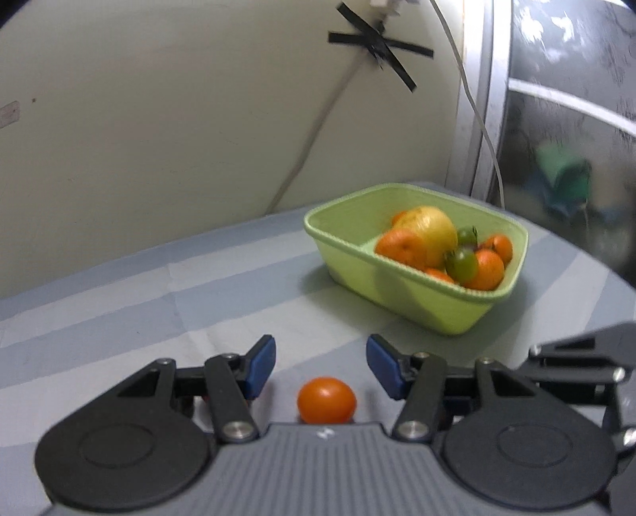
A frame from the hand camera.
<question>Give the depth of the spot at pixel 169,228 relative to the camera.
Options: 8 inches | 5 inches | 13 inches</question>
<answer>13 inches</answer>
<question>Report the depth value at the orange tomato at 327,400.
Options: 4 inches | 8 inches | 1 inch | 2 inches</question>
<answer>4 inches</answer>
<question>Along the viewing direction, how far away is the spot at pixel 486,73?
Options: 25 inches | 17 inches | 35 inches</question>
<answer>17 inches</answer>
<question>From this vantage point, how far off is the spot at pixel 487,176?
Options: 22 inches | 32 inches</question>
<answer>22 inches</answer>
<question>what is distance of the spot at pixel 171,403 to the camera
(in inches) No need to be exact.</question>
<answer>3 inches</answer>
